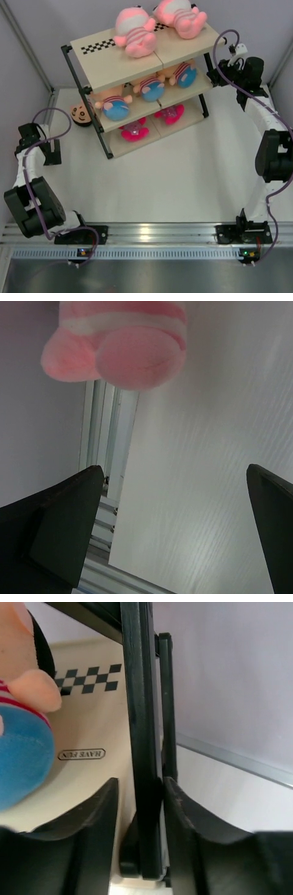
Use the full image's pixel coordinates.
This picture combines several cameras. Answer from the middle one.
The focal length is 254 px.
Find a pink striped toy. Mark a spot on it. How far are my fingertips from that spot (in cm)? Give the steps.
Where the fingertips would meet: at (173, 471), depth ≈ 14.9 cm
Pink striped toy: at (117, 335), depth ≈ 13.4 cm
Forward = object depth - fingertip depth = 13.4 - 14.9 = -1.5 cm
Right of the fingertips ≈ -3.0 cm
Down from the fingertips ≈ -7.4 cm
Total distance = sqrt(forward^2 + right^2 + down^2) = sqrt((-1.5)^2 + (-3.0)^2 + (-7.4)^2) = 8.1 cm
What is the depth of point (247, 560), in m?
0.25
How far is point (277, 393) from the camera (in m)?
0.19
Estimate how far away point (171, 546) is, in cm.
27.3
